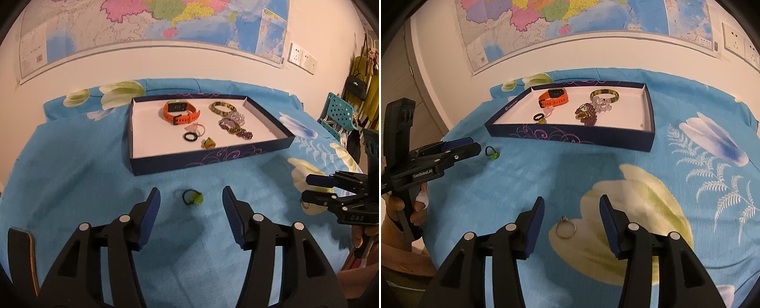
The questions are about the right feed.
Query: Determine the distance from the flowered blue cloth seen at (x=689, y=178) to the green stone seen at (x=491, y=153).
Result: 29.7 centimeters
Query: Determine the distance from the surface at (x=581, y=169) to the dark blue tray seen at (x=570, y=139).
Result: 5.3 centimeters
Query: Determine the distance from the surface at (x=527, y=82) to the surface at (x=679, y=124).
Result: 46.4 centimeters
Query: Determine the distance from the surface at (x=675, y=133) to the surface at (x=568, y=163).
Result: 17.0 centimeters
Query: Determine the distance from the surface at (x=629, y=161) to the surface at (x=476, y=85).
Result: 76.7 centimeters
